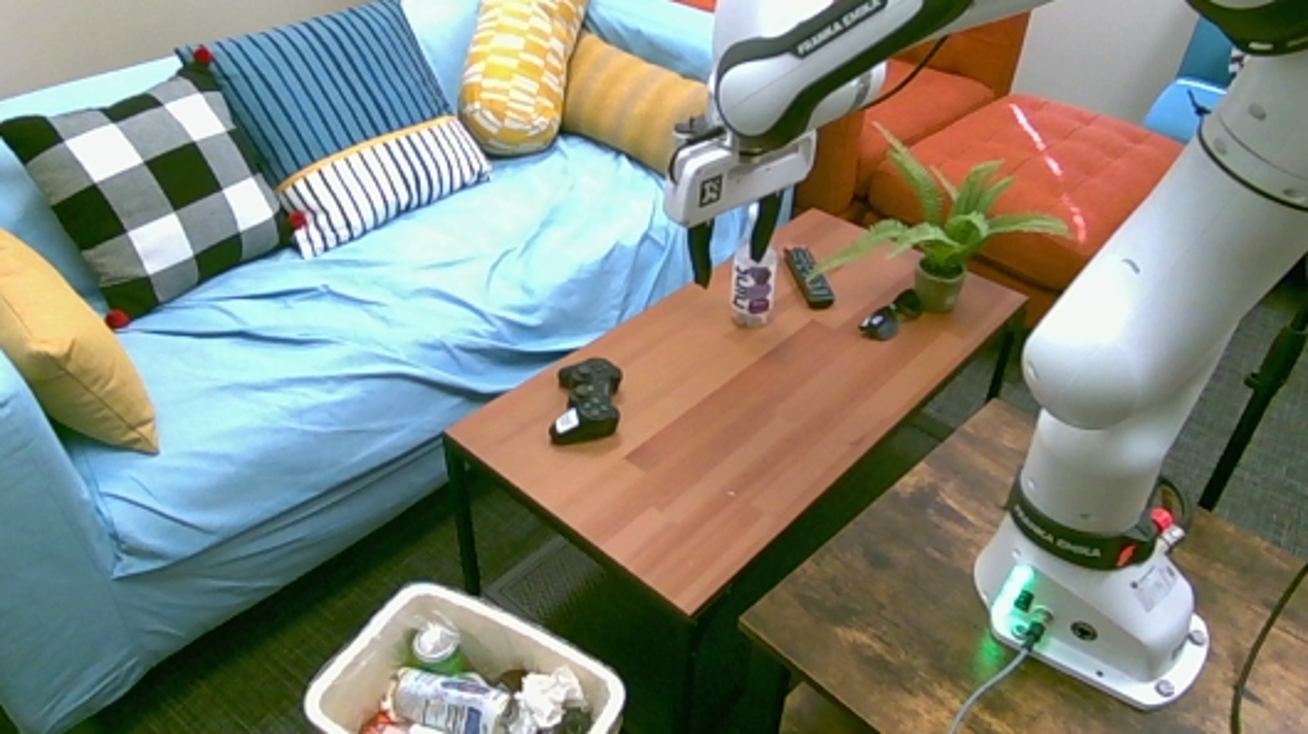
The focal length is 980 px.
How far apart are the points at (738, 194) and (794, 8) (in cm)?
21.1
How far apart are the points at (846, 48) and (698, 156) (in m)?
0.239
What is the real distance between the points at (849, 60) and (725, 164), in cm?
24.5
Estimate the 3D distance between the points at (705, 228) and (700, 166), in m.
0.086
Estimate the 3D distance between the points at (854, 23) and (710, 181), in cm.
27.6
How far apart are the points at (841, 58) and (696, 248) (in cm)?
33.8
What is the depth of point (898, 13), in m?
0.749
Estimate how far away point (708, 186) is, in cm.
101.4
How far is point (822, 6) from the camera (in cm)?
90.5
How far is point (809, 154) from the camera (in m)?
1.097
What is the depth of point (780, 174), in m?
1.082
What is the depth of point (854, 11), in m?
0.768
